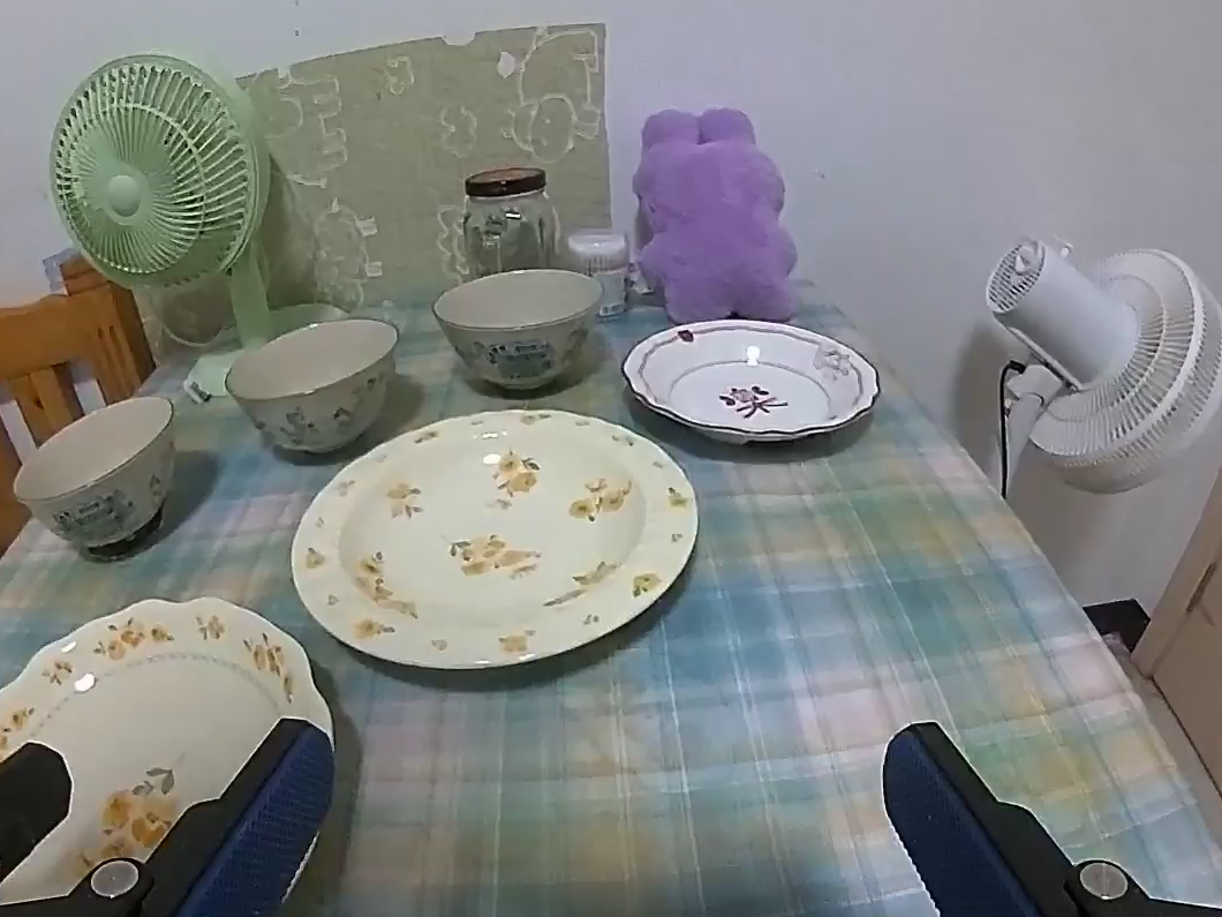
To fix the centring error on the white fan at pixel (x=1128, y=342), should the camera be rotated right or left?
Right
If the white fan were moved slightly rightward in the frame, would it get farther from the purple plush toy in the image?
Yes
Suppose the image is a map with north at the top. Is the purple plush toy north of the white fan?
Yes
